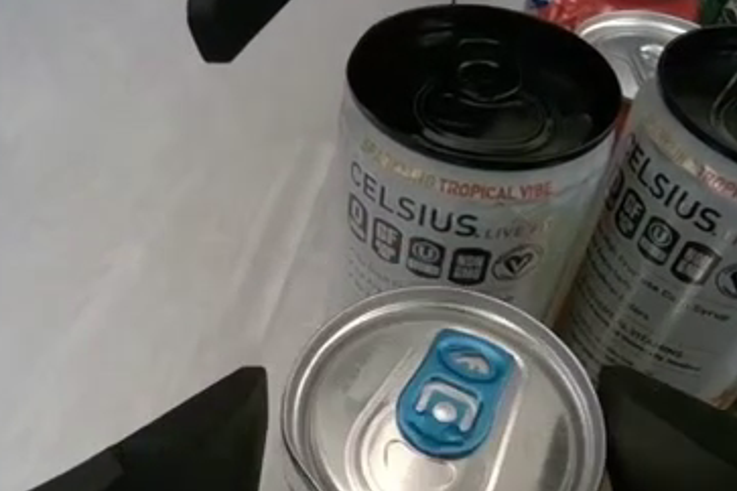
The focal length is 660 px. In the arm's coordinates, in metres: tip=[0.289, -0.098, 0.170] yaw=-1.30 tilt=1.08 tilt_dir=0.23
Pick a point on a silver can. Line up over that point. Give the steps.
Silver can: pixel (435, 412)
Spot straight below the gripper: (426, 393)
Offset right in the picture ≈ -0.001 m
Offset up in the picture ≈ -0.011 m
Picture right, in the arm's axes = (cos(yaw), sin(yaw)) = (cos(-1.30), sin(-1.30)) = (0.267, -0.964)
Picture up, in the arm's axes = (-sin(yaw), cos(yaw)) = (0.964, 0.267)
Move = offset right * picture right + offset up * picture up = -0.001 * (0.267, -0.964) + (-0.011) * (0.964, 0.267) = (-0.011, -0.002) m
Goal = tip + move = (0.289, -0.098) + (-0.011, -0.002) = (0.278, -0.100) m
Length of the move = sqrt((-0.011)^2 + (-0.002)^2) = 0.011 m
Lined up before moving (within 0.02 m)? 0.011 < 0.02, so yes
